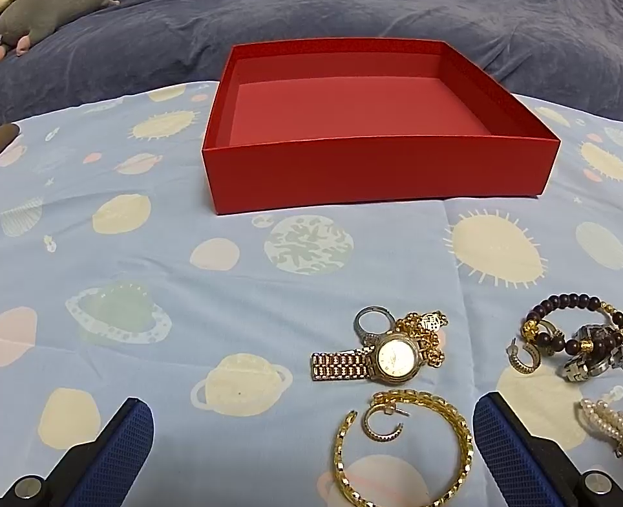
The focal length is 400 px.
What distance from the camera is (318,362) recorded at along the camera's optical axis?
176mm

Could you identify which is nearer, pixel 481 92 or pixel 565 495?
pixel 565 495

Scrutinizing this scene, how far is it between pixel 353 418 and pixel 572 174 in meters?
0.29

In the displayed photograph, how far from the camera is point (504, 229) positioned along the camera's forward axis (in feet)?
0.80

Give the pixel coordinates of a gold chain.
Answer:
(423, 328)

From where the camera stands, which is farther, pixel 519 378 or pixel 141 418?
pixel 519 378

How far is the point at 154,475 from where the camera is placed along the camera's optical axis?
0.14 meters

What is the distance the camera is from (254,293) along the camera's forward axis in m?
0.21

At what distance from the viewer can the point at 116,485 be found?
0.08 m

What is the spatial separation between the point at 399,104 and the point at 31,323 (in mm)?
361

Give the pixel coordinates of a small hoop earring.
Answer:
(381, 424)

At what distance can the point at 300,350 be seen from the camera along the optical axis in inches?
7.25

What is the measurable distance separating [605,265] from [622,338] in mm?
83

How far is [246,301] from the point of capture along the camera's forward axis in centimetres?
20.6

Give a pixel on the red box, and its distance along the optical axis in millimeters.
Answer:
(381,167), 243 millimeters

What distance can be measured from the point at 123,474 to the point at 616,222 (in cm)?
35.0

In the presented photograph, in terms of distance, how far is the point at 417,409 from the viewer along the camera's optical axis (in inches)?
6.34

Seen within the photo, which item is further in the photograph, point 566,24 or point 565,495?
point 566,24

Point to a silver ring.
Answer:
(372, 320)

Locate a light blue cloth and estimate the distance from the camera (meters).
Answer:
(55,308), 0.202 meters

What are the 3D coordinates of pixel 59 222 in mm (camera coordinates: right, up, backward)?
(-189, 27, -259)

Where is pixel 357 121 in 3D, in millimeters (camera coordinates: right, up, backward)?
(41, 120, -347)
